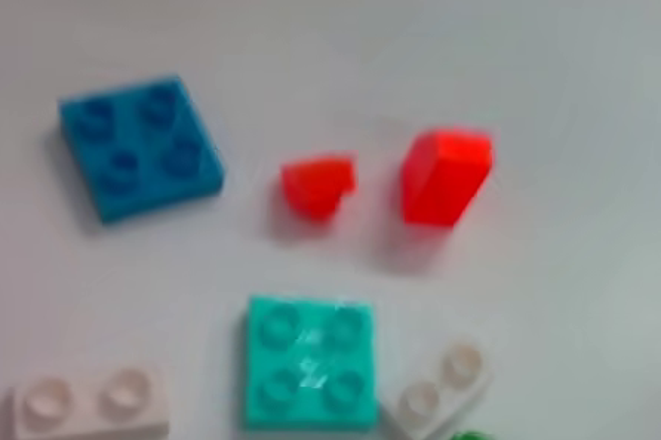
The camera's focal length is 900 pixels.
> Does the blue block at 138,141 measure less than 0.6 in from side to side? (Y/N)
N
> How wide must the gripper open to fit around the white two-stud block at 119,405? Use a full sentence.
A gripper closing on the white two-stud block at 119,405 needs an opening of about 0.5 in.
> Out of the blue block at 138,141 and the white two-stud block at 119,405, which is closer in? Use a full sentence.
Of the two, the blue block at 138,141 and the white two-stud block at 119,405, the one nearest the camera is the white two-stud block.
